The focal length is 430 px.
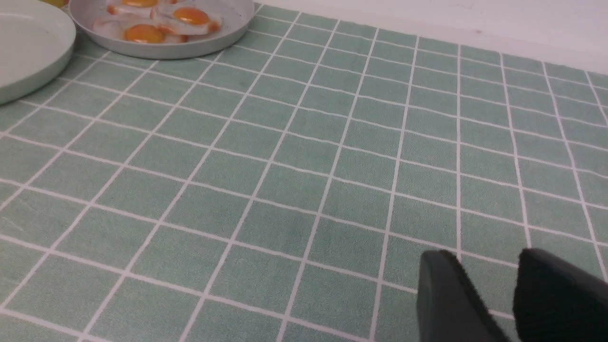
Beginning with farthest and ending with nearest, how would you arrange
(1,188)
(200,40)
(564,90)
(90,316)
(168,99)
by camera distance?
1. (564,90)
2. (200,40)
3. (168,99)
4. (1,188)
5. (90,316)

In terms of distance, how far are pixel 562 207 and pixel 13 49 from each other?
19.47 inches

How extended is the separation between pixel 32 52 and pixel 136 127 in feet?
0.500

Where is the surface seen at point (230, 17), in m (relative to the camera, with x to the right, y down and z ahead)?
(-0.094, -0.184, 0.493)

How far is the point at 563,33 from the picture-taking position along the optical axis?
522 millimetres

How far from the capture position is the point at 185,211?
11.32 inches

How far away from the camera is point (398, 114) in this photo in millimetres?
395

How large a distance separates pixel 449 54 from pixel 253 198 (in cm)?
31.1

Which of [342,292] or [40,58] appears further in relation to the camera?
[40,58]

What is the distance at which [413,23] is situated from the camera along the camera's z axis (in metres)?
0.538

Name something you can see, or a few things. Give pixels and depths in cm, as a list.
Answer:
- empty plate [28, 42]: 41.1 cm

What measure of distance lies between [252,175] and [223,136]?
52mm

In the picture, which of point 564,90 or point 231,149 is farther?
point 564,90

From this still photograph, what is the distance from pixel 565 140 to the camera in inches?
15.44

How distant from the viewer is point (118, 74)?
394 mm

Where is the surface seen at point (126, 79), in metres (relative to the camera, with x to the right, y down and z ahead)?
(-0.168, -0.090, 0.390)

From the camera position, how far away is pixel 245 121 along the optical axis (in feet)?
1.196

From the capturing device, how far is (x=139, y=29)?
43.1 centimetres
